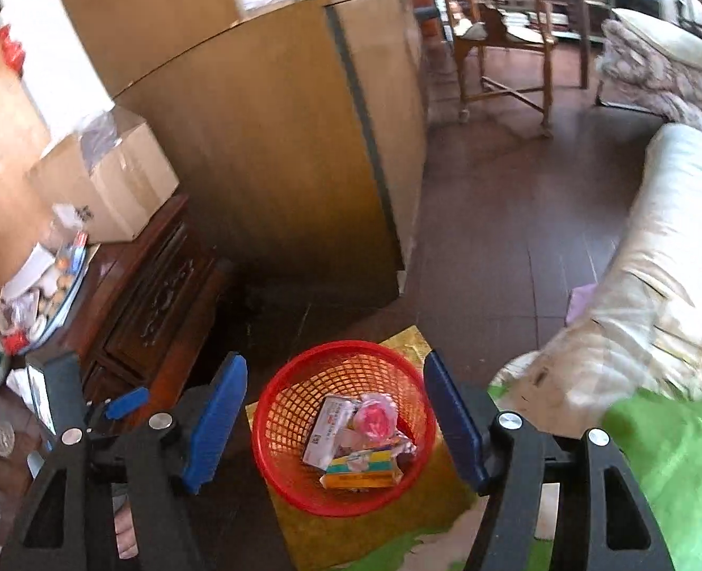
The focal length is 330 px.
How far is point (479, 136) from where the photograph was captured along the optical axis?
1235 millimetres

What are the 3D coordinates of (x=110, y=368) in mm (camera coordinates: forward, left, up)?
(478, 451, -163)

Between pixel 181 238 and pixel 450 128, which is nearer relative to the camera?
pixel 181 238

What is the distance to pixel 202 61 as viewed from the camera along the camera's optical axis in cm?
42.3

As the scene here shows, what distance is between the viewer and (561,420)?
13.9cm

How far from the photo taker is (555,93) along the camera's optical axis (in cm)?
137.5

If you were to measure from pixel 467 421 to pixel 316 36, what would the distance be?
19.93 inches

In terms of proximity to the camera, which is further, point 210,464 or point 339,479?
point 339,479

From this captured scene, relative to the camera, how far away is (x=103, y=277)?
525mm

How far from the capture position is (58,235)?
25.60 inches

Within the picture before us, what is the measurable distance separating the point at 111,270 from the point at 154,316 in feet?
0.44

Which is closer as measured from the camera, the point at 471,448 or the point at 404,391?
the point at 471,448

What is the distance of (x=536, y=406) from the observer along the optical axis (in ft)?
0.59

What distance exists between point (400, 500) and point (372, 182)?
541mm

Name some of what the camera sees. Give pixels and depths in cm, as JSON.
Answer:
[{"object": "wooden chair", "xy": [499, 35], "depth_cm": 89.3}, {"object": "yellow-green box", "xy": [362, 469], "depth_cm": 34.1}, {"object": "red basket", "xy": [281, 442], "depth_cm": 38.3}, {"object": "cup", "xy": [373, 418], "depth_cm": 41.4}, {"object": "white carton", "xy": [327, 429], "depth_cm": 40.4}]

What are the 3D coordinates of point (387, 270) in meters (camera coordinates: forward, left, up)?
(0.770, -0.088, 0.036)

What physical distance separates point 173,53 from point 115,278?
0.44 m

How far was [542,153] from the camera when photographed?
1.06 m
